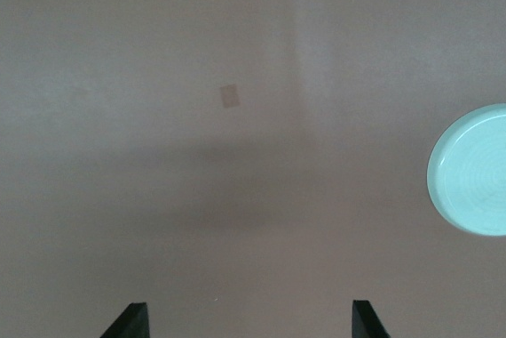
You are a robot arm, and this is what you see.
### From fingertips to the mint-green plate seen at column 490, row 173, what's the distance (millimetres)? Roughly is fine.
406 millimeters

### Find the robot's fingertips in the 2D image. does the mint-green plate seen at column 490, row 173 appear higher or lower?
higher

